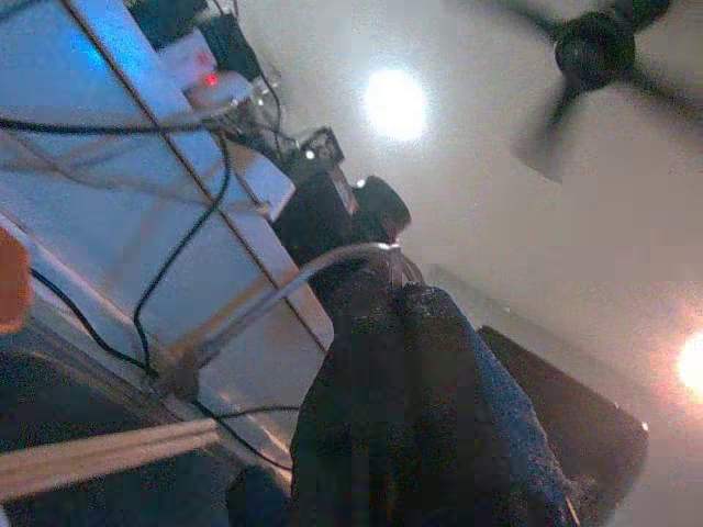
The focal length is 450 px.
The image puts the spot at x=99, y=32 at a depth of 36.6 cm.
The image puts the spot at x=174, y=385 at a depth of 49.6 cm.
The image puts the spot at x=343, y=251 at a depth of 55.6 cm.
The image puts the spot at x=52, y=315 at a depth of 43.0 cm.
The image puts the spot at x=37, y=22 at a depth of 35.2 cm.
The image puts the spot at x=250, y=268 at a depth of 57.2 cm.
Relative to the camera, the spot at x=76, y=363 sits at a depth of 41.2 cm.
